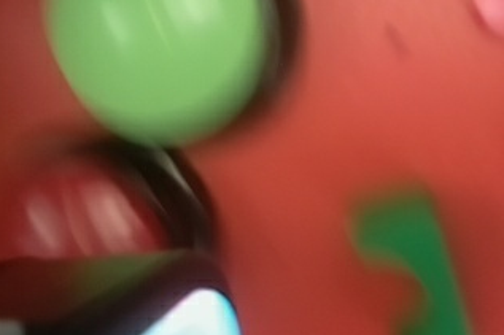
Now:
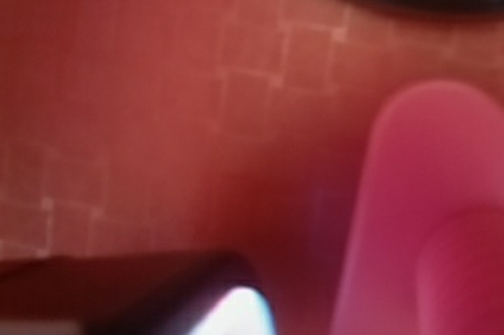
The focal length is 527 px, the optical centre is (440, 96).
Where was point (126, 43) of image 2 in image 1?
out of view
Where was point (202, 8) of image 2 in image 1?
out of view
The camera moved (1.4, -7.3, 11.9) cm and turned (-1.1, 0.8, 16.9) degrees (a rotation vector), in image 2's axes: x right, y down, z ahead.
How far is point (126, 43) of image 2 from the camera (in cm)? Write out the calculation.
Same point in image 1: out of view, so can't triangulate
Depth: about 7.7 cm
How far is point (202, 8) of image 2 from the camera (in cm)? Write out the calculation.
Same point in image 1: out of view, so can't triangulate
Depth: about 7.8 cm
